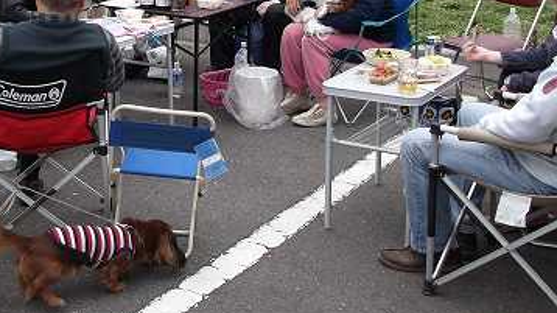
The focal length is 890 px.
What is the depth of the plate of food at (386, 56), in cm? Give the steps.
Edges: (363, 55), (410, 55)
Actual size ≈ 22.8 cm
Size in pixels = 410 - 363 = 47 px
Depth = focal length · actual size / size in pixels = 890 · 22.8 / 47 = 431.7 cm
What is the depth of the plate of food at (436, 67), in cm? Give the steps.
Edges: (416, 67), (450, 67)
Actual size ≈ 15.4 cm
Size in pixels = 450 - 416 = 34 px
Depth = focal length · actual size / size in pixels = 890 · 15.4 / 34 = 403.1 cm
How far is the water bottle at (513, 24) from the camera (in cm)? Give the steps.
Edges: (512, 6), (512, 37)
Actual size ≈ 20.2 cm
Size in pixels = 37 - 6 = 31 px
Depth = focal length · actual size / size in pixels = 890 · 20.2 / 31 = 579.9 cm
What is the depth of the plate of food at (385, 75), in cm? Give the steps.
Edges: (368, 74), (398, 74)
Actual size ≈ 13.8 cm
Size in pixels = 398 - 368 = 30 px
Depth = focal length · actual size / size in pixels = 890 · 13.8 / 30 = 409.4 cm
